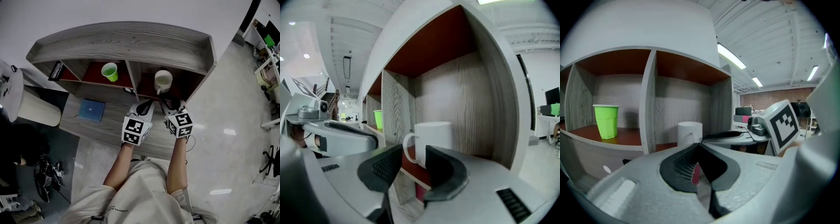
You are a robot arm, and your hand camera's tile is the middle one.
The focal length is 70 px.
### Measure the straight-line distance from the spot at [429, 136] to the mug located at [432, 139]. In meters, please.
0.008 m

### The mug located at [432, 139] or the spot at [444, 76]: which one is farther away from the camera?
I'd go with the spot at [444, 76].

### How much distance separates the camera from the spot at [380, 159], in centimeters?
About 5.0 cm.

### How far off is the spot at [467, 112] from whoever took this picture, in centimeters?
I'd say 17.0 cm.

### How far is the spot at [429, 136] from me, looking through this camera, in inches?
Approximately 5.0 in.

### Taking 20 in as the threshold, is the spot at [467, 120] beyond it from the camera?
No.

